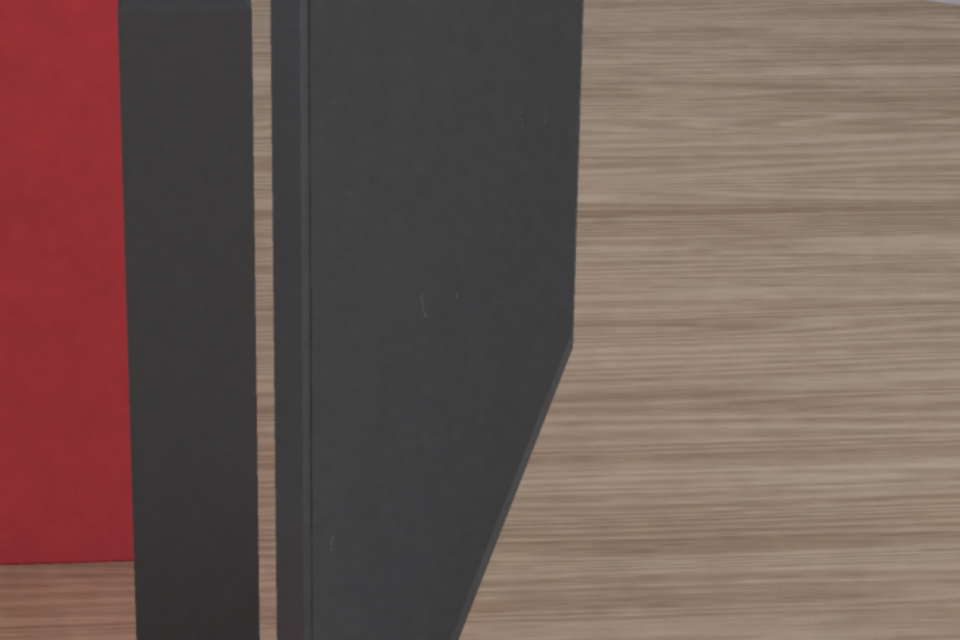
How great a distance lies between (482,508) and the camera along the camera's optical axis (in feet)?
3.824

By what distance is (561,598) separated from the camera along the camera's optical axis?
277.0cm

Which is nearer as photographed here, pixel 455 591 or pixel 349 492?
pixel 349 492

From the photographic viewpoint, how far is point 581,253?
11.783 ft

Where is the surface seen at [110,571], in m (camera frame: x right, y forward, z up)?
(-0.345, 2.805, -0.235)

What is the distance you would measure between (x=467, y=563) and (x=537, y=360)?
16.5cm

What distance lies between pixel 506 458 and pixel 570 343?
183 millimetres

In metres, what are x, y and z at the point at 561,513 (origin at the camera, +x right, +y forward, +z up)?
(0.080, 2.935, -0.189)

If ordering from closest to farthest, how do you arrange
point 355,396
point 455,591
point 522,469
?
point 355,396 → point 455,591 → point 522,469

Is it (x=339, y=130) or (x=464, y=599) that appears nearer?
(x=339, y=130)

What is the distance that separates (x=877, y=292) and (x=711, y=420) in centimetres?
43.1

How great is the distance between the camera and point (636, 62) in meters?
4.301

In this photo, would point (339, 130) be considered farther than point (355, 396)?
No

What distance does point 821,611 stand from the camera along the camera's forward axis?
9.036ft

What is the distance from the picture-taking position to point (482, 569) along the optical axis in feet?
3.877

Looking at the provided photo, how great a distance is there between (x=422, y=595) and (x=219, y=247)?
0.967 m

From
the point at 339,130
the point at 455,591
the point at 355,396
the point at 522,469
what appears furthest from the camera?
the point at 522,469

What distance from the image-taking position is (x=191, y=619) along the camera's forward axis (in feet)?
6.865

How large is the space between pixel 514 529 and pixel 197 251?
0.969m

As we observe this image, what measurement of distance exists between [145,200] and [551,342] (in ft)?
2.301

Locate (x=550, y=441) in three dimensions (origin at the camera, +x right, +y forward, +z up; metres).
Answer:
(0.072, 3.091, -0.125)

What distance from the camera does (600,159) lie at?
3909 mm

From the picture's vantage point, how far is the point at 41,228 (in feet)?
8.813
